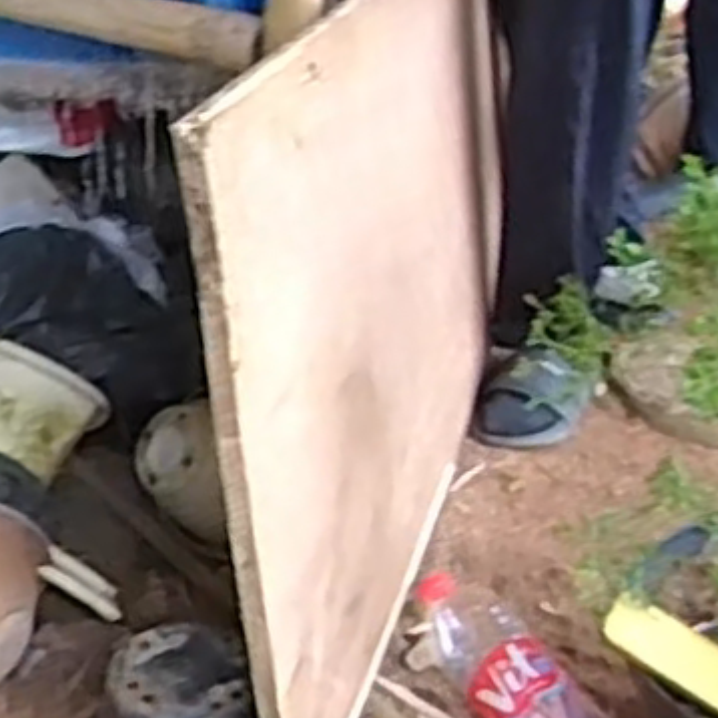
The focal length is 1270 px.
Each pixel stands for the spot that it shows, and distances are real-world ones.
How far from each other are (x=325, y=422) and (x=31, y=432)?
359mm

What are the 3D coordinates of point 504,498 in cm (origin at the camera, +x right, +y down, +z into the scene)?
(17.4, 16.6, 155.7)

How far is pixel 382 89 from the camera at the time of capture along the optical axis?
1.236 metres

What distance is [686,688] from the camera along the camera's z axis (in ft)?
3.435

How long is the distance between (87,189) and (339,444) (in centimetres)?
80.6

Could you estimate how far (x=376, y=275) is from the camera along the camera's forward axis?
124.6 cm

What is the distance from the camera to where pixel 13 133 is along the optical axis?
1.798 m

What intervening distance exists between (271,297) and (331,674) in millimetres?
358

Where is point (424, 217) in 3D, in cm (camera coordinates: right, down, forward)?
(7.4, -16.3, 145.5)

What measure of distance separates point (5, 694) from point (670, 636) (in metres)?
0.622

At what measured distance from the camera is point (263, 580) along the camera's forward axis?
93.5 centimetres

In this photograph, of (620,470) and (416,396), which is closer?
(416,396)

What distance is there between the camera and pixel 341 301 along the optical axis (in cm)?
112.2

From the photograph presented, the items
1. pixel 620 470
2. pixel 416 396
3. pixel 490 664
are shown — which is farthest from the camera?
pixel 620 470

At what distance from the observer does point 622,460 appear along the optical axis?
165.3 cm

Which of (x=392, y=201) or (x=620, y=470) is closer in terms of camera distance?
(x=392, y=201)

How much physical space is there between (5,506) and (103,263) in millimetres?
288

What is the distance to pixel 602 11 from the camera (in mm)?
1488

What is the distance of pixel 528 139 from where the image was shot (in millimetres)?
1583

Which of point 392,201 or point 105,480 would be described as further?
point 105,480

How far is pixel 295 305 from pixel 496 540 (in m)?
0.588

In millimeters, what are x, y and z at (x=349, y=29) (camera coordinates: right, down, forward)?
(-7, -279, 1060)

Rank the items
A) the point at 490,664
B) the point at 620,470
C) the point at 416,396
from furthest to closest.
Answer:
the point at 620,470 > the point at 416,396 > the point at 490,664
